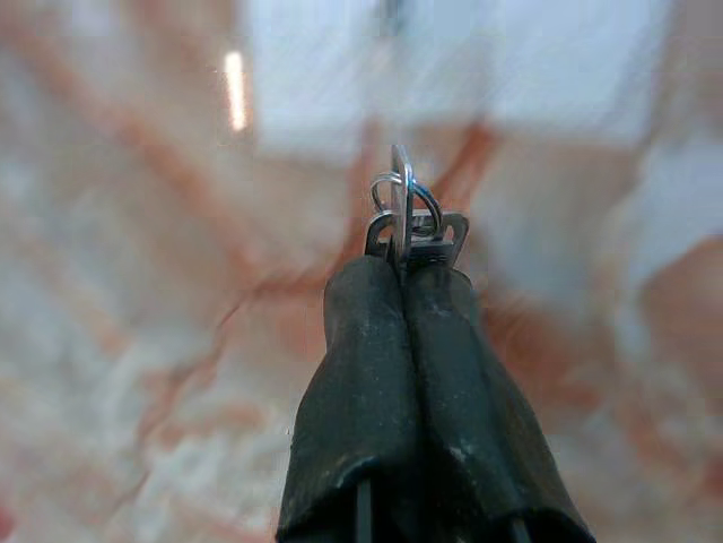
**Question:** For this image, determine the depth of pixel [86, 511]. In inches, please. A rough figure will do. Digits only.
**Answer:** 15

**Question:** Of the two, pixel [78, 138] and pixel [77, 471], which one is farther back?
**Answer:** pixel [77, 471]

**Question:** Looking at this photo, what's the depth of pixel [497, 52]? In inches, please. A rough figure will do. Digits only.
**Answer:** 4

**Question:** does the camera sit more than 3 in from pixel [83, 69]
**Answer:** Yep.

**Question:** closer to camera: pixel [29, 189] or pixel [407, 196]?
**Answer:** pixel [407, 196]

